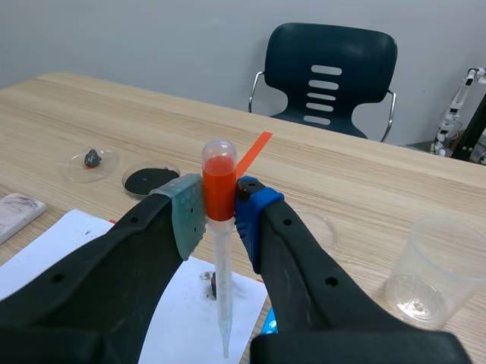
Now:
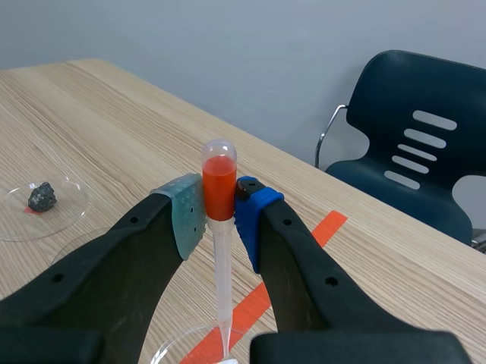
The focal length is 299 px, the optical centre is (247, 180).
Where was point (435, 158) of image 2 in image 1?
[334, 98]
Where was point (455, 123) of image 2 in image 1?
[340, 69]
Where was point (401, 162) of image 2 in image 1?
[313, 107]
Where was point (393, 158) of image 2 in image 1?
[307, 105]
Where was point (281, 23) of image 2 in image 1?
[198, 16]
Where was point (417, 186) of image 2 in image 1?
[328, 122]
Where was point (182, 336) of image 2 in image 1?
hidden
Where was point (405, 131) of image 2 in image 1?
[309, 82]
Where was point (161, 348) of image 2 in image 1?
hidden
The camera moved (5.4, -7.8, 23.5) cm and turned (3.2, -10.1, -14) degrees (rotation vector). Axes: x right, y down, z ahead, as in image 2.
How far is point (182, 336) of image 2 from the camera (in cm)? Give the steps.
Match in image 1: hidden, so can't triangulate
Depth by eye ≈ 22.0 cm
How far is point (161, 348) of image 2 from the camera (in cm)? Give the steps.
Match in image 1: hidden, so can't triangulate
Depth by eye ≈ 21.2 cm
